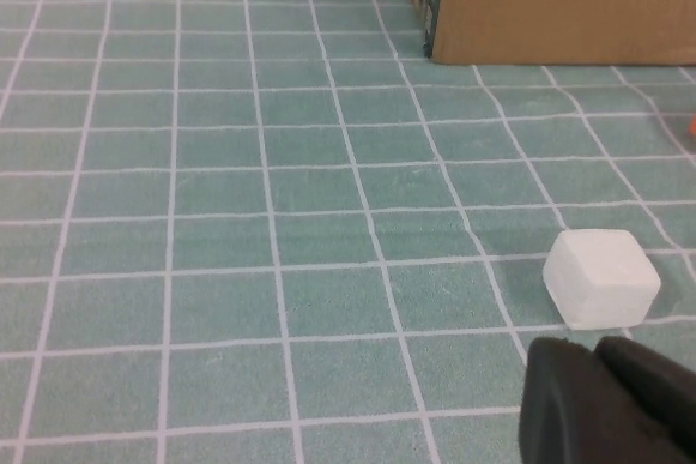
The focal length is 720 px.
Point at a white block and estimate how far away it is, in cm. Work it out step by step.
Position in the image: (601, 278)
Edges: (601, 229), (601, 329)
Span in pixels = 329 - 229 = 100 px
Real span ~ 4.2 cm
Distance from the camera = focal length * real span / span in pixels = 720 * 4.2 / 100 = 30.2 cm
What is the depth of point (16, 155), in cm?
38.2
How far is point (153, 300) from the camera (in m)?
0.309
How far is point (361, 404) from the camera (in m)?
0.273
